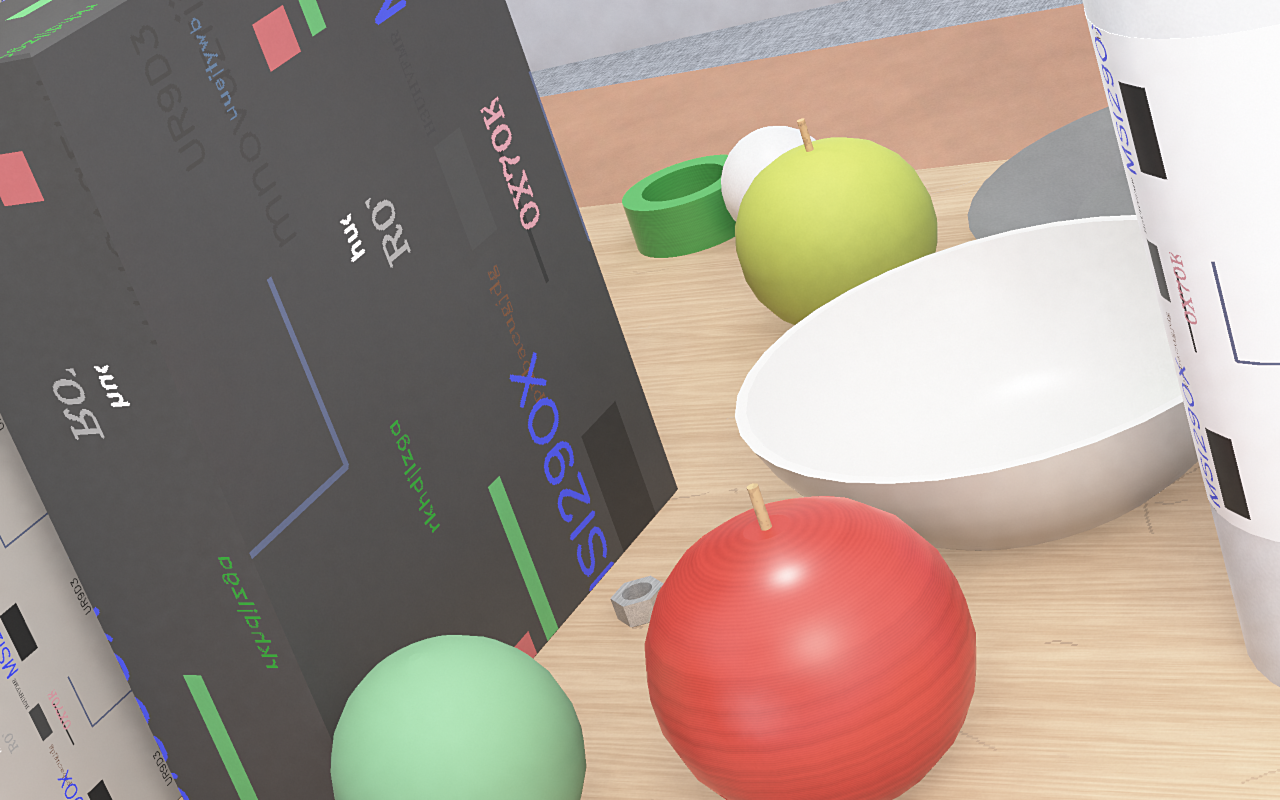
**Question:** Between the bowl at (983, 390) and the nut at (636, 600), what's the distance?
**Answer:** 0.118 metres.

**Question:** Between the spot at (282, 689) and the spot at (1260, 171), what's the distance?
**Answer:** 0.253 metres.

**Question:** Between the spot at (600, 283) and the spot at (971, 401), what's the distance?
**Answer:** 0.108 metres.

**Question:** Between the spot at (585, 433) and the spot at (1131, 358), what's the distance?
**Answer:** 0.149 metres.

**Question:** From this vantage point, how far off is the nut at (636, 600)?
**Answer:** 0.621 metres.

**Question:** please estimate depth for the spot at (1260, 171)
**Answer:** 0.443 metres.

**Question:** What's the depth of the bowl at (983, 390) in this frame?
**Answer:** 0.661 metres.

